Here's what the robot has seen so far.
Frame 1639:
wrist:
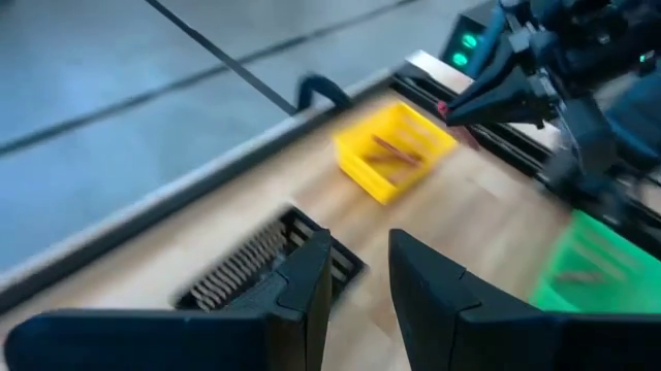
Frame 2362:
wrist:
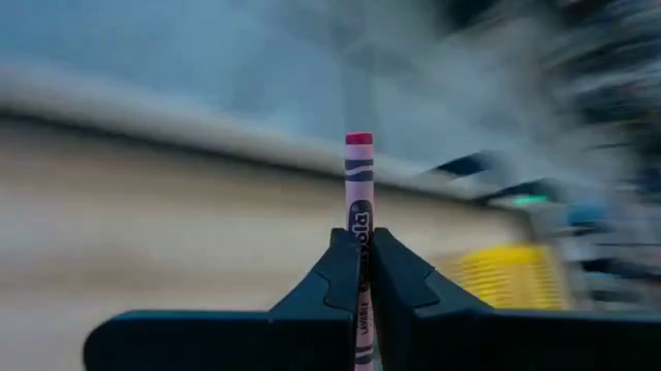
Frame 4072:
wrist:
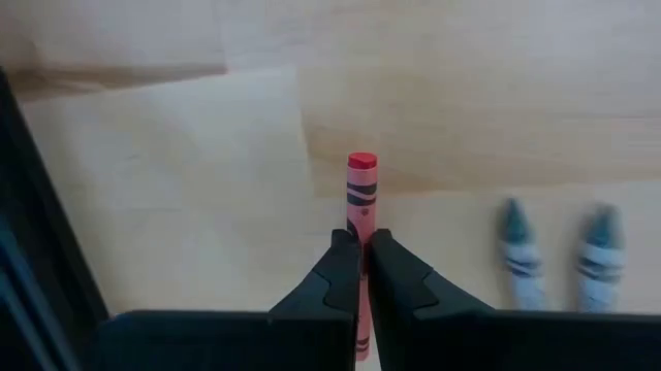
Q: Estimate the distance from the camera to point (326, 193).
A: 0.12 m
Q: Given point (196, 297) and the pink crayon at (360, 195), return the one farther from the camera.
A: point (196, 297)
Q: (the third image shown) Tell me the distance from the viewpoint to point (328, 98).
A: 0.10 m
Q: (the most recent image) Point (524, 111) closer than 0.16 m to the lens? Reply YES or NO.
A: YES
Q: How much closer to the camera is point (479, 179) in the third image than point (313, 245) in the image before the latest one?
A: 0.20 m
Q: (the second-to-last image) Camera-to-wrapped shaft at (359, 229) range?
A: 0.10 m
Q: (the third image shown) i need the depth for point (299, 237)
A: 0.12 m
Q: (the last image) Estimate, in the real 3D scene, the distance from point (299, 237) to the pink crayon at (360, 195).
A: 0.04 m
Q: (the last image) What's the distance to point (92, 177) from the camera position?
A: 0.13 m
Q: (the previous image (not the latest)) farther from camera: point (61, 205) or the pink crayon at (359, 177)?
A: point (61, 205)
